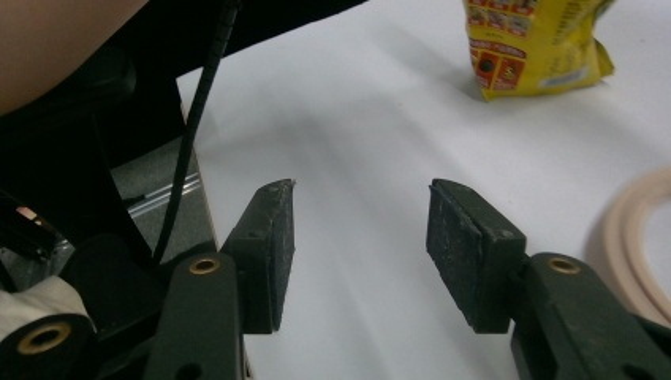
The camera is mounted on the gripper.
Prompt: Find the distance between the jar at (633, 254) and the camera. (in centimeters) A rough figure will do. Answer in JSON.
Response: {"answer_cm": 18}

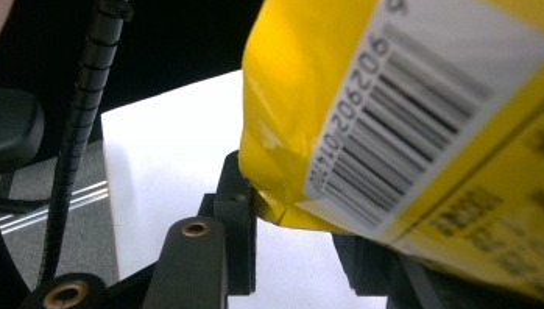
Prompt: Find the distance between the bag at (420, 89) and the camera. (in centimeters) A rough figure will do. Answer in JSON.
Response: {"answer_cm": 4}

